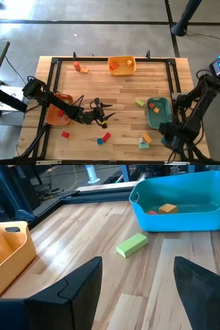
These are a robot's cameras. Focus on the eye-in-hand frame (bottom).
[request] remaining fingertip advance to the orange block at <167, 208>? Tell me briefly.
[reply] Estimated 11.9 in.
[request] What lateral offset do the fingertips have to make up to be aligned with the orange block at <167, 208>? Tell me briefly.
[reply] It comes to 3.5 in right.
